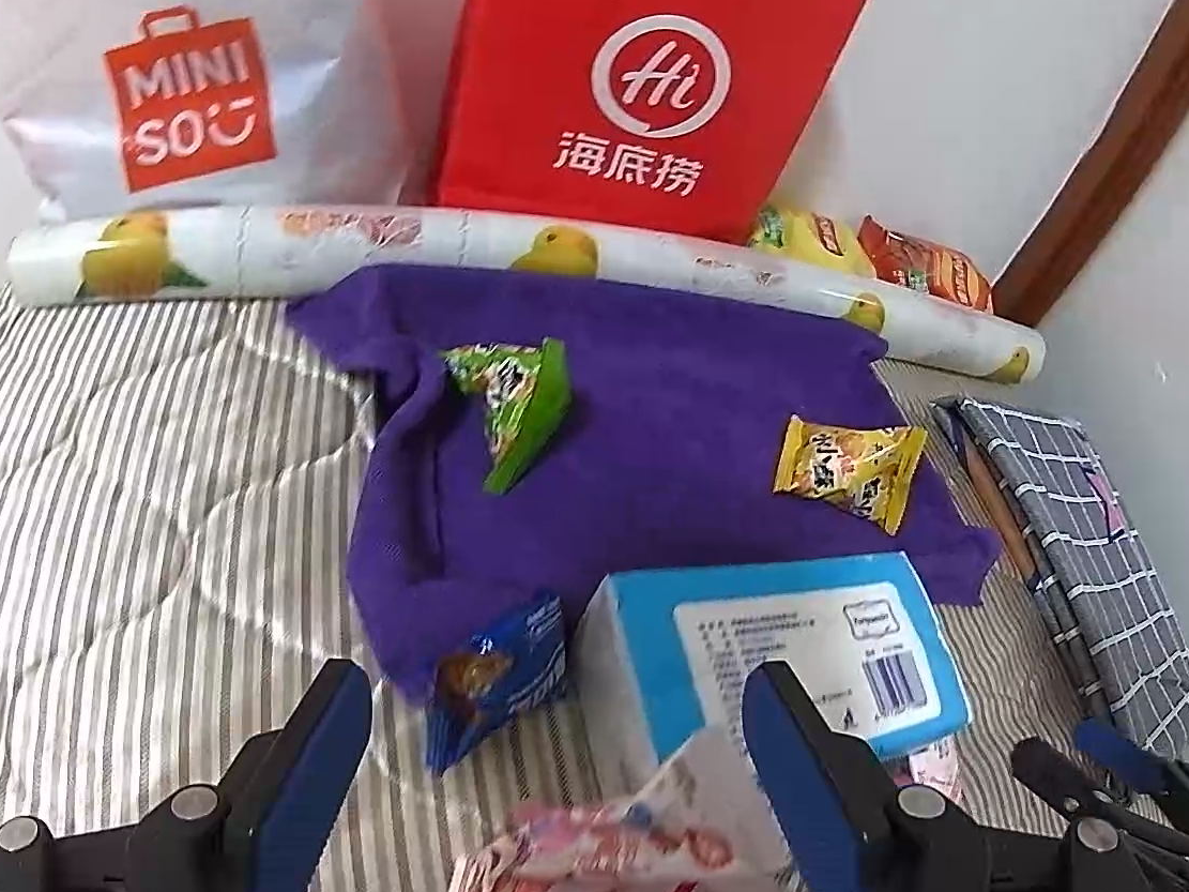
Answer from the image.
> Which one is deeper in the image, the purple towel or the blue snack packet at [512, 667]? Answer in a sentence.
The purple towel is the farther one.
> Which one is deeper in the image, the striped bedcover or the green packet at [523, 382]? Answer in a sentence.
The green packet is the farther one.
> How far from the blue snack packet at [512, 667] is the striped bedcover at [107, 595]? Tell me briefly.
About 16.9 centimetres apart.
> At what distance from the camera does the red paper bag at [649, 44] appear? Answer in a sentence.
The red paper bag at [649, 44] sits about 30.6 centimetres away.
